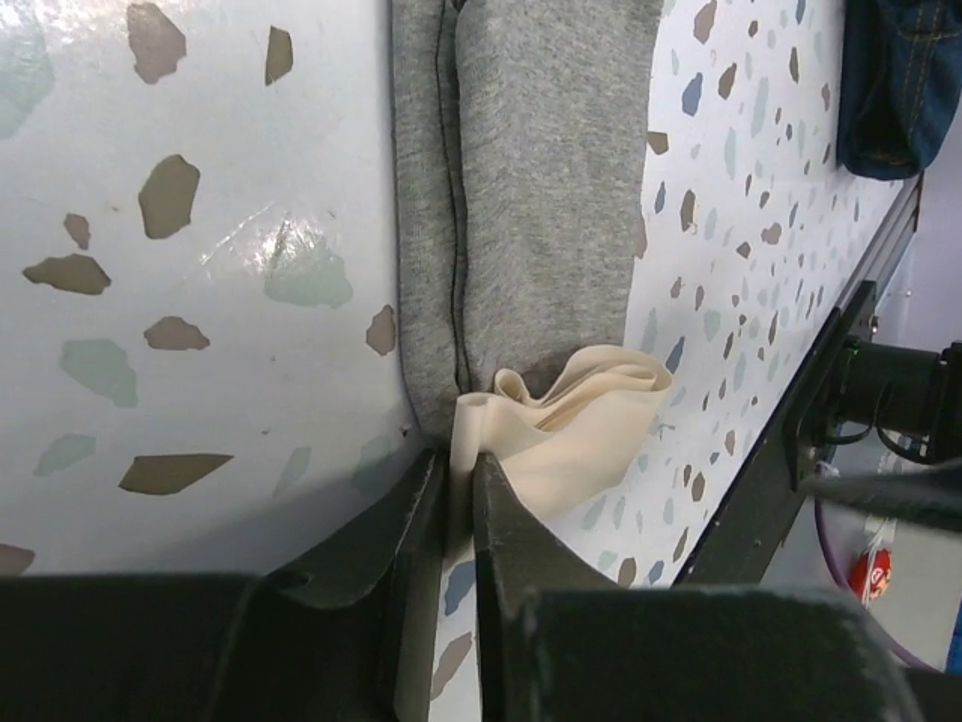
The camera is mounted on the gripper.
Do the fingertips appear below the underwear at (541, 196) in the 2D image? Yes.
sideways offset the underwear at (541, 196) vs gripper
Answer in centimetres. About 2.1 cm to the right.
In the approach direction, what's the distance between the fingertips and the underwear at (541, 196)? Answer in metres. Roughly 0.049 m.
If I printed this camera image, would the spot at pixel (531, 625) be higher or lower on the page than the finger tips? In the camera image, the spot at pixel (531, 625) appears lower than the finger tips.
